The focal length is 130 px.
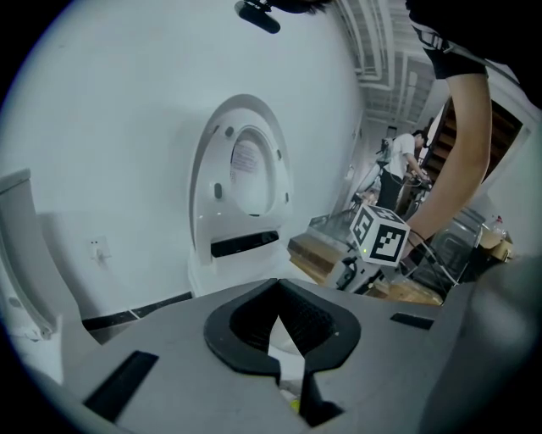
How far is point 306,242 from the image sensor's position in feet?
4.303

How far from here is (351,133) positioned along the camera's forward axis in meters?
1.537

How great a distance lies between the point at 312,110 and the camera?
74.4cm

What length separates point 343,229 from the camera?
5.908 feet

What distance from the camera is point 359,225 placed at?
19.7 centimetres

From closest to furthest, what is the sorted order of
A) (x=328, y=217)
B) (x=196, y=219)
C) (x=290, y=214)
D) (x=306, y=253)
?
(x=196, y=219), (x=290, y=214), (x=306, y=253), (x=328, y=217)

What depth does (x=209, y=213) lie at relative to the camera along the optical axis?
28.9 cm

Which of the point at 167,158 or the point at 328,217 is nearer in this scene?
the point at 167,158

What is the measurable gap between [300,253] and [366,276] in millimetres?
1084

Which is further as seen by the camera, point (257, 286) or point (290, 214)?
point (290, 214)

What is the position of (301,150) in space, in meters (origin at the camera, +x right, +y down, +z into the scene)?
(0.193, -0.474, 0.851)

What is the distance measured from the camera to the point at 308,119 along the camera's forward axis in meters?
0.760

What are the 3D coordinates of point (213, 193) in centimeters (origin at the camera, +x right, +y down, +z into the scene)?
(-14.7, -5.5, 29.0)

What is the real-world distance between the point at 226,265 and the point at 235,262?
3.2 centimetres

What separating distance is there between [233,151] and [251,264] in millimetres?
393

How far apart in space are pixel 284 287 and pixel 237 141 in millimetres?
460

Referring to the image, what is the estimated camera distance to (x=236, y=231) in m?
0.372
